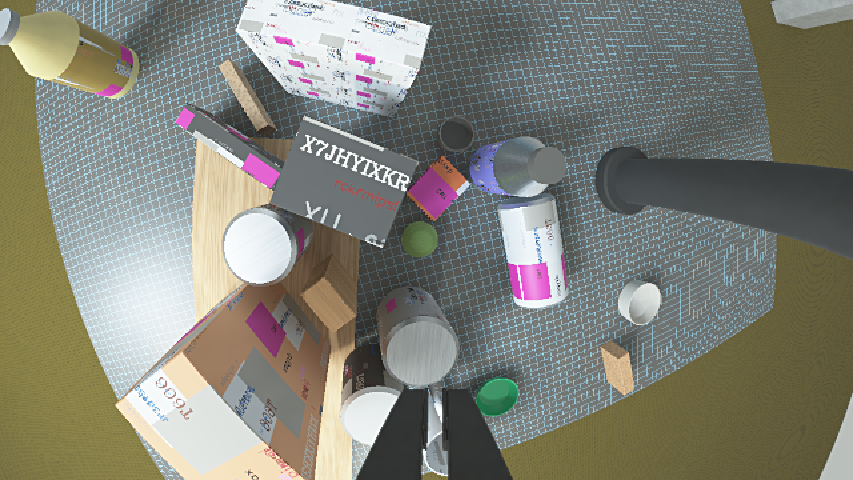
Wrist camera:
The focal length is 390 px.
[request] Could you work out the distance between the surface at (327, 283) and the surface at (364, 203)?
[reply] 0.10 metres.
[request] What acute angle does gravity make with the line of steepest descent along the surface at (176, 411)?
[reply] 90 degrees.
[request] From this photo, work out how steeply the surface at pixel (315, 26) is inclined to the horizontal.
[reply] 0 degrees.
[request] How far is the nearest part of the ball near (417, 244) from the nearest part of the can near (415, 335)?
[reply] 0.04 metres.
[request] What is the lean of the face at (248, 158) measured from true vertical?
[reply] 89 degrees.
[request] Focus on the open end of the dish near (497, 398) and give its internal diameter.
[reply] 0.06 metres.
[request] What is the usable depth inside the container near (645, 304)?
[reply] 0.02 metres.
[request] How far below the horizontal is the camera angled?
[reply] 77 degrees.
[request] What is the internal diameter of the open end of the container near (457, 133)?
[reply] 0.04 metres.
